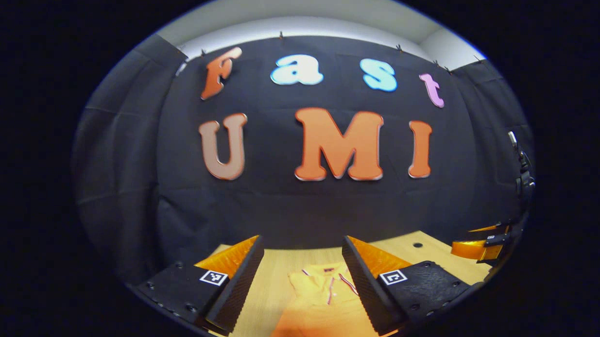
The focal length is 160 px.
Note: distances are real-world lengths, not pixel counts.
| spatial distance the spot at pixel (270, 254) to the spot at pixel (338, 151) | 57.0 centimeters. |
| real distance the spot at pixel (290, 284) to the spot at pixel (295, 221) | 29.5 centimeters. |
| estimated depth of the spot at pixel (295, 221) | 59.8 centimeters. |
